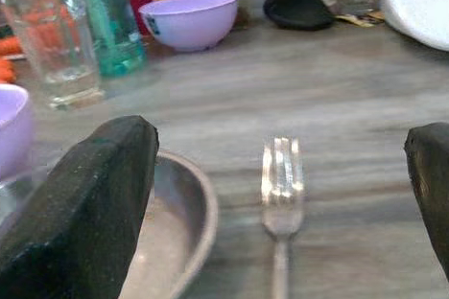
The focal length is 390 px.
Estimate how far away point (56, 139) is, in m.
0.359
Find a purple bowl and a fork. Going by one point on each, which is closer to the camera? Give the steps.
Purple bowl: at (190, 22), depth ≈ 51.1 cm
Fork: at (282, 168), depth ≈ 26.8 cm
Compare the depths: 26.8 < 51.1
Closer: fork
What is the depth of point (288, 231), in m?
0.213
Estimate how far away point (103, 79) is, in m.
0.497
